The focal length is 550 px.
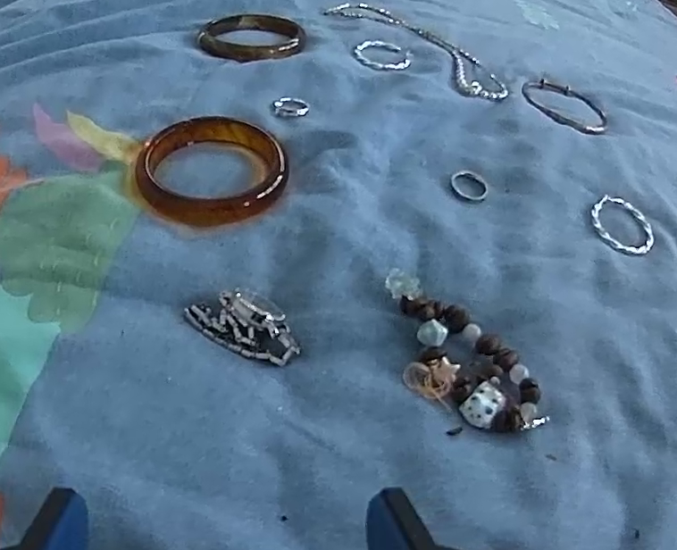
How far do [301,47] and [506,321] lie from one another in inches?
9.51

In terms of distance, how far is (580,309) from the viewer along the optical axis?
0.239 m

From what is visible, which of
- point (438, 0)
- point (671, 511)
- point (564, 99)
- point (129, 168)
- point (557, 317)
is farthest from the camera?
point (438, 0)

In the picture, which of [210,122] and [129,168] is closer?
[129,168]

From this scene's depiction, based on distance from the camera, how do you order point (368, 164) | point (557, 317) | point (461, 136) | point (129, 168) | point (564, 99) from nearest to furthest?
point (557, 317), point (129, 168), point (368, 164), point (461, 136), point (564, 99)

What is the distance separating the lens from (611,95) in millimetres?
411

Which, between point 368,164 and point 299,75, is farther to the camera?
point 299,75

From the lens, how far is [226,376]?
0.197m

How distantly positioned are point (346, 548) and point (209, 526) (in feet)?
0.146

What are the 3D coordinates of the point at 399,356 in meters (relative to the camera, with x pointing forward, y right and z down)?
(0.213, 0.024, 0.031)

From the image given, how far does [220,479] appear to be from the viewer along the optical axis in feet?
0.551

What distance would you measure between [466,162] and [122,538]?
0.824ft

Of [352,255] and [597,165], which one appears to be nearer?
[352,255]

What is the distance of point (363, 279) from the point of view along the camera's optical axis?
234mm

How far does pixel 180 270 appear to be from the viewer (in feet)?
0.741

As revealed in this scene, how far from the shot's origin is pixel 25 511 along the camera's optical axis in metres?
0.144

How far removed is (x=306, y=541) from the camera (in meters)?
0.158

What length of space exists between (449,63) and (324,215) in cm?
20.0

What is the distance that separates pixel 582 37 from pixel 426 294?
1.503 feet

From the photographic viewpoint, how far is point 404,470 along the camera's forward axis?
0.180 m

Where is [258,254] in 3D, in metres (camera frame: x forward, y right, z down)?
(0.238, -0.035, -0.009)

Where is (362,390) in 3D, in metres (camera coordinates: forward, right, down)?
(0.201, 0.009, 0.042)

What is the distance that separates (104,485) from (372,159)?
20.6 centimetres
